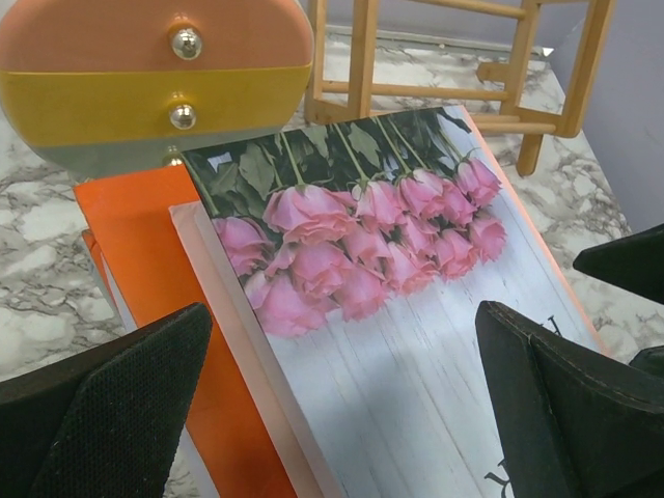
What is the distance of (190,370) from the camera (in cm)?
13.4

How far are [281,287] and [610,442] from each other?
0.357 ft

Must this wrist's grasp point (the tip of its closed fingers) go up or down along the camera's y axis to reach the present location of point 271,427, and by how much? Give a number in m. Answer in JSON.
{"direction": "down", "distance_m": 0.049}

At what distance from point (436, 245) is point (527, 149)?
0.573 metres

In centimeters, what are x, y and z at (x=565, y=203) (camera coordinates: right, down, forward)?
(38.6, -7.5, 71.4)

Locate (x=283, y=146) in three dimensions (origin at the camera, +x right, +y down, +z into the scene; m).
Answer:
(-0.019, -0.040, 0.179)

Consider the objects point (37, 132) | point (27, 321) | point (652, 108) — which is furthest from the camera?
point (652, 108)

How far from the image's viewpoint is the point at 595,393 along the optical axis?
0.072 metres

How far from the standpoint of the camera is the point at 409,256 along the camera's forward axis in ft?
0.599

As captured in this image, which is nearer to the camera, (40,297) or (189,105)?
(189,105)

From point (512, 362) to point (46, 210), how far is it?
459 mm

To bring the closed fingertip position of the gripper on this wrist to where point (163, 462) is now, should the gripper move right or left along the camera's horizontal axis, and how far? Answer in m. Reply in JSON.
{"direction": "left", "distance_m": 0.046}

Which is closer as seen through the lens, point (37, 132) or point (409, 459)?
point (409, 459)

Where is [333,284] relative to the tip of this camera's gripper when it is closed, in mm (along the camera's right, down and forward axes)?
(-3, -7, 14)

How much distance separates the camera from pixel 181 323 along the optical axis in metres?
0.127

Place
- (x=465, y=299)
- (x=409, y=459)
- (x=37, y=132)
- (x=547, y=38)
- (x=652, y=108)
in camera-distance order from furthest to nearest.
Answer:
(x=547, y=38) → (x=652, y=108) → (x=37, y=132) → (x=465, y=299) → (x=409, y=459)

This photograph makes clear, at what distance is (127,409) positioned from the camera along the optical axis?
0.098m

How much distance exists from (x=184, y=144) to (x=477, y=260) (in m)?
0.321

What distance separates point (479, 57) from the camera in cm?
78.1

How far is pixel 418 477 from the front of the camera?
14.7 cm

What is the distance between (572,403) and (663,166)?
854 millimetres

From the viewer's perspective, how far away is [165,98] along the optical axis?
359 mm

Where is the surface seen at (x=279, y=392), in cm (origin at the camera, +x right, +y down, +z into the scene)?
(-1.8, 5.0, 15.7)

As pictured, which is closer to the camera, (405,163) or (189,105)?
(405,163)

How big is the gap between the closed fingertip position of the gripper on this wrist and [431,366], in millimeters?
45

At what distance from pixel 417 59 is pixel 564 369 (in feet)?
2.364

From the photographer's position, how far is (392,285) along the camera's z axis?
0.173 meters
